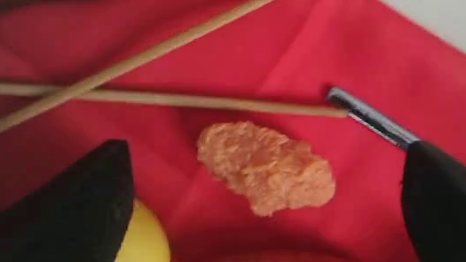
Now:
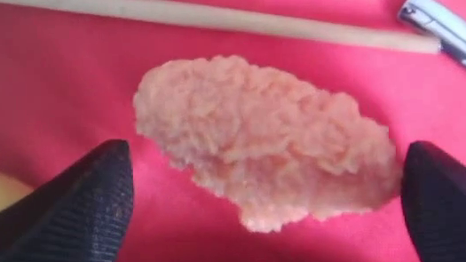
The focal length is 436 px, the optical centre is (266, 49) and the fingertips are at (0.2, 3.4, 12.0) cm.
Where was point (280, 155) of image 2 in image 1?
[270, 170]
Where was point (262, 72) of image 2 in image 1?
[261, 130]
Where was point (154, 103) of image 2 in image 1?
[208, 144]
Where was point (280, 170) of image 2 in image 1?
[271, 178]
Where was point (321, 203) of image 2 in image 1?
[292, 197]
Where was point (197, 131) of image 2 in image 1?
[229, 159]
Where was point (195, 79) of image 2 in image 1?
[228, 133]
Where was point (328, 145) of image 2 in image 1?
[295, 166]
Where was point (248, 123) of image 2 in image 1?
[255, 155]
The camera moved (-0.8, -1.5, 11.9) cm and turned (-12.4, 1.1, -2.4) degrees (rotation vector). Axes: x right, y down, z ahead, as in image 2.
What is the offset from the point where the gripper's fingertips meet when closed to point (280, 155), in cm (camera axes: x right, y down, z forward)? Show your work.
In image 1: (270, 170)
Lens distortion: small
Without the rotation = (270, 170) rotated by (12.4, -1.1, 2.4) degrees = (259, 73)
Shift in y = 73 - 155 = -82 px
Pixels from centre = 73 - 49 = 24 px
Depth = (focal length × move down - pixels from centre × move ahead) / shift = (436 × (-1.5) - 24 × 11.9) / (-82) = (-654 - 285.6) / (-82) = -939.6 / (-82) = 11.5 cm
Right of the camera = (x - centre x) × depth / focal length = (280 - 266) × 11.5 / 436 = 0.4 cm
Down from the camera = (y - centre y) × depth / focal length = (155 - 49) × 11.5 / 436 = 2.8 cm
From the fingertips = (right, down, depth) - fingertips = (0.4, 2.8, 11.5) - (0.2, 3.4, 12.0) = (0.2, -0.6, -0.5) cm
Would the fingertips close on that exact spot? yes
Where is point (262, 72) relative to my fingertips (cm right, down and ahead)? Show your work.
In image 1: (261, 130)
Lens distortion: small
Without the rotation = (261, 130) rotated by (12.4, -1.1, 2.4) degrees = (251, 34)
Shift in y = 34 - 72 = -38 px
Pixels from centre = 34 - 49 = -15 px
Depth = (focal length × move down - pixels from centre × move ahead) / shift = (436 × (-1.5) - (-15) × 11.9) / (-38) = (-654 - (-178.5)) / (-38) = -475.5 / (-38) = 12.5 cm
Right of the camera = (x - centre x) × depth / focal length = (262 - 266) × 12.5 / 436 = -0.1 cm
Down from the camera = (y - centre y) × depth / focal length = (72 - 49) × 12.5 / 436 = 0.7 cm
From the fingertips = (right, down, depth) - fingertips = (-0.1, 0.7, 12.5) - (0.2, 3.4, 12.0) = (-0.3, -2.7, 0.5) cm
Would the fingertips close on that exact spot? no
